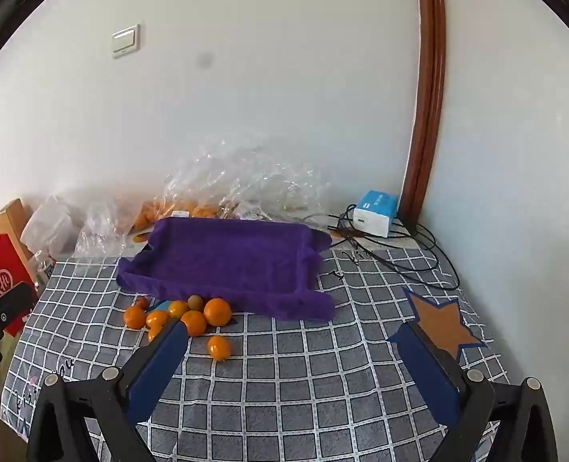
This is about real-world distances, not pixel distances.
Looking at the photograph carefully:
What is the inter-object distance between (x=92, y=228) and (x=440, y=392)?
674 millimetres

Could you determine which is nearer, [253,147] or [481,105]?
[481,105]

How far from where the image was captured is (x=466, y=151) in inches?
16.86

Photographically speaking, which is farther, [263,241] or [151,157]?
[151,157]

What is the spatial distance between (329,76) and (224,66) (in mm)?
258

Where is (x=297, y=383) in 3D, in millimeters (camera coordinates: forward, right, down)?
(267, 15, 191)

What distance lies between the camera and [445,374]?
0.057 m

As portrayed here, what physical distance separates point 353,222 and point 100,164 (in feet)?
2.445

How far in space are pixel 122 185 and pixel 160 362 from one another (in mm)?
722

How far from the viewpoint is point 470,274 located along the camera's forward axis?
1.416 feet

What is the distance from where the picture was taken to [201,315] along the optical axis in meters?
0.330

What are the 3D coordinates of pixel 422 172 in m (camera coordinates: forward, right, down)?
(0.601, 0.384, -0.173)

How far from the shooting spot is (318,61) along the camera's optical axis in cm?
49.9

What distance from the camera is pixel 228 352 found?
292 millimetres

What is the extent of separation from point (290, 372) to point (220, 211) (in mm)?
413

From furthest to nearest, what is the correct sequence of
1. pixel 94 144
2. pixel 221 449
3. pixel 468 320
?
1. pixel 94 144
2. pixel 468 320
3. pixel 221 449

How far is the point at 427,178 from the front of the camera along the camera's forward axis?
0.601 m

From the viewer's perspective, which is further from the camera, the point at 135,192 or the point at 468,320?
the point at 135,192

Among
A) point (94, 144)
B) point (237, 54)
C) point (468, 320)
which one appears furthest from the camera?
point (94, 144)

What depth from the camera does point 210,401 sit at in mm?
237

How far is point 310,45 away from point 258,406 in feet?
2.338

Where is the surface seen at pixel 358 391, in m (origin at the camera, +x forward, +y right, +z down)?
(0.245, 0.091, 0.196)

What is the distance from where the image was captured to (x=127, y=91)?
0.486 meters
